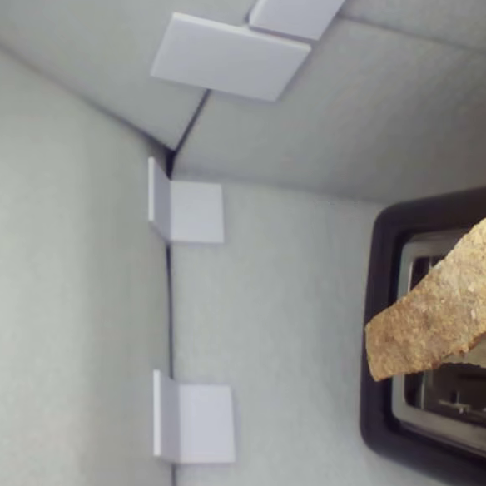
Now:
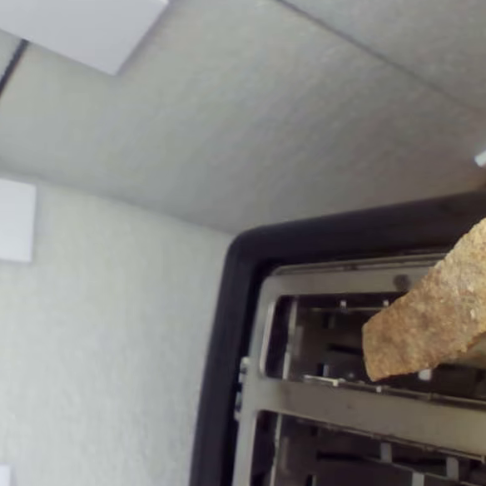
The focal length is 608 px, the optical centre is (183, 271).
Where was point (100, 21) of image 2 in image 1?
[264, 71]
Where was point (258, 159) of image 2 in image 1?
[399, 142]
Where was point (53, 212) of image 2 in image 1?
[237, 202]
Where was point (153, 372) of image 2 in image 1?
[324, 318]
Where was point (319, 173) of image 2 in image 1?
[456, 145]
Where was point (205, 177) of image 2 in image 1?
[355, 161]
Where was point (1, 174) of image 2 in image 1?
[196, 178]
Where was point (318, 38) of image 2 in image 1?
[435, 51]
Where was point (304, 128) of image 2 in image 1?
[435, 114]
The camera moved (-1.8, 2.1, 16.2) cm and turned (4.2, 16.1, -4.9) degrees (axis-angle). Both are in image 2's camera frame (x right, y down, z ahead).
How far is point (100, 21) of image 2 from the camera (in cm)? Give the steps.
In image 1: (264, 71)
Lens distortion: small
With the camera's turn undone = (264, 71) rotated by (-4.2, -16.1, 4.9) degrees = (107, 120)
Disparity in y = 120 − 21 = 99 px
Pixels from centre = 120 − 271 = -151 px
Depth = (focal length × move down − pixels from centre × move ahead) / disparity = (608 × 2.1 − (-151) × 16.2) / 99 = (1276.8 − (-2446.2)) / 99 = 3723 / 99 = 37.6 cm
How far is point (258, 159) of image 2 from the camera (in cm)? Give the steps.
In image 1: (399, 142)
Lens distortion: small
With the camera's turn undone = (399, 142) rotated by (-4.2, -16.1, 4.9) degrees = (226, 205)
Disparity in y = 205 − 159 = 46 px
Pixels from centre = 205 − 271 = -66 px
Depth = (focal length × move down − pixels from centre × move ahead) / disparity = (608 × 2.1 − (-66) × 16.2) / 46 = (1276.8 − (-1069.2)) / 46 = 2346 / 46 = 51.0 cm
